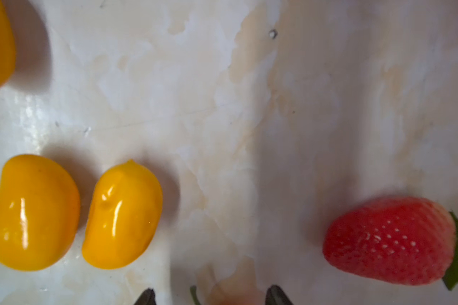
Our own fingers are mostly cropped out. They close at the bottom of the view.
fingertips to the strawberry at (397, 241) = 8.2cm
